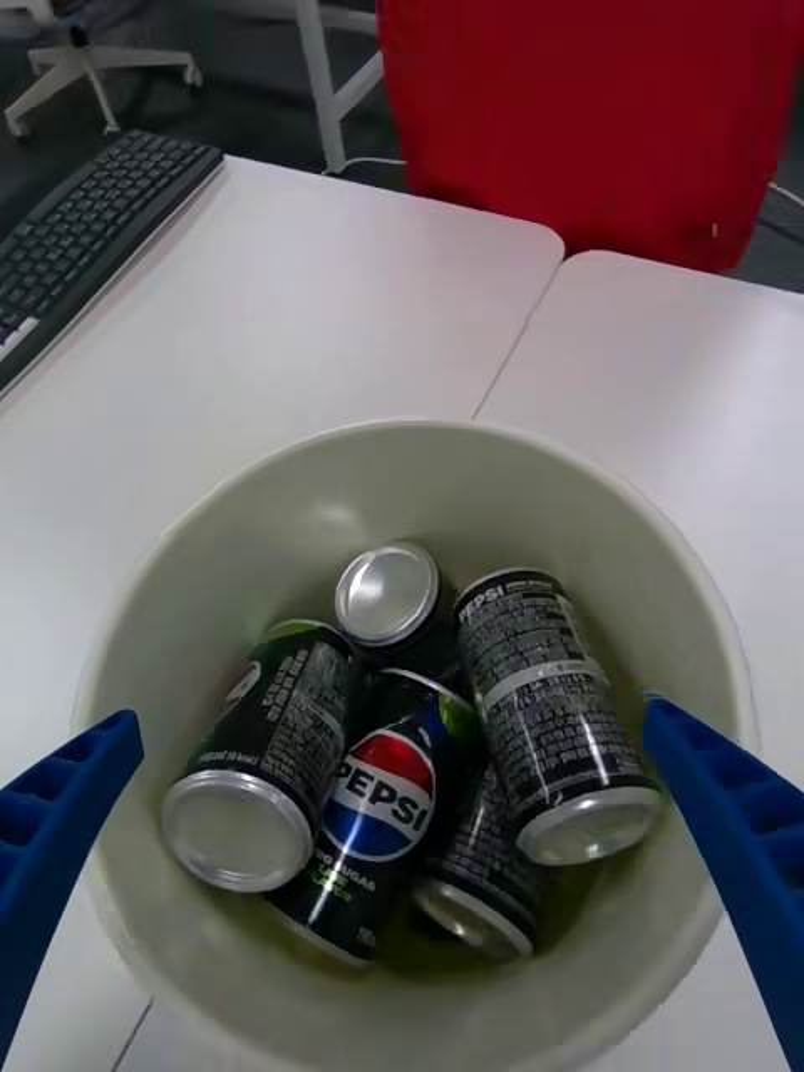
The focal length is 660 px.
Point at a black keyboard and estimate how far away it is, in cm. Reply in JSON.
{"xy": [67, 247], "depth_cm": 66.4}
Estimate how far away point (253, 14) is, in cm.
256.2
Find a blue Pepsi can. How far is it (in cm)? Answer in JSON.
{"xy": [376, 824], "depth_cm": 24.7}
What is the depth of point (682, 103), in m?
0.516
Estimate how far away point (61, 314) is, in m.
0.627
